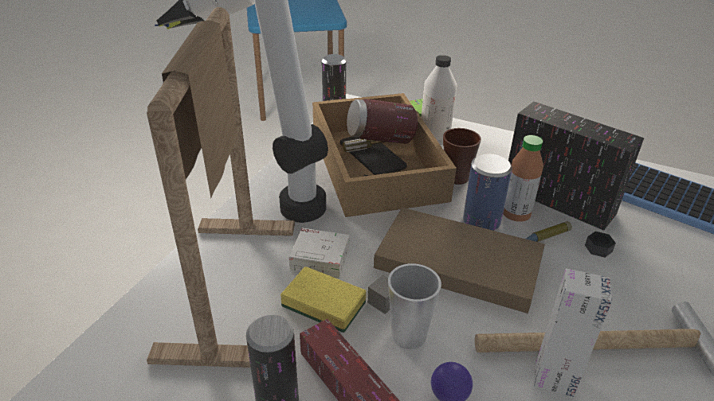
<question>Tell me the distance from the viewpoint to the bottle located at (439, 99). Roughly is fine.</question>
<answer>46 in</answer>
<question>please estimate depth for the screwdriver located at (358, 145)
Roughly is fine.</question>
<answer>46 in</answer>
<question>For this image, is the cup located at (461, 153) less than 70 in away from the camera? (yes/no)</question>
<answer>yes</answer>
<question>Find the distance between the phone located at (378, 158) and the camera. Roughly is fine.</question>
<answer>46 in</answer>
<question>Could you tell me how far apart the spot at (154, 176) and the cup located at (461, 153) really are? Roughly is fine.</question>
<answer>67 in</answer>
<question>the camera and the spot at (34, 169) more than 50 in apart? (yes/no)</question>
<answer>yes</answer>
<question>What distance separates the spot at (245, 296) from the camera? Roughly is fine.</question>
<answer>34 in</answer>
